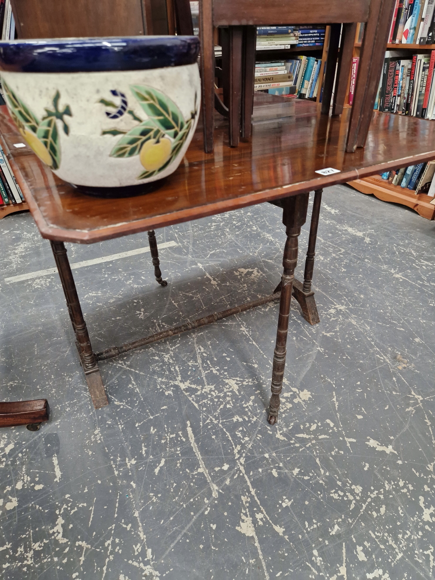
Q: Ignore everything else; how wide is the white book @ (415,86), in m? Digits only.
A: 0.03
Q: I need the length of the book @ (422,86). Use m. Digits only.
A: 0.24
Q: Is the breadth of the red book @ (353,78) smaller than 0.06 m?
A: yes
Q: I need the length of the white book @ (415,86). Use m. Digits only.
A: 0.25
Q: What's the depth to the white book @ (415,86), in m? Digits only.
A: 1.90
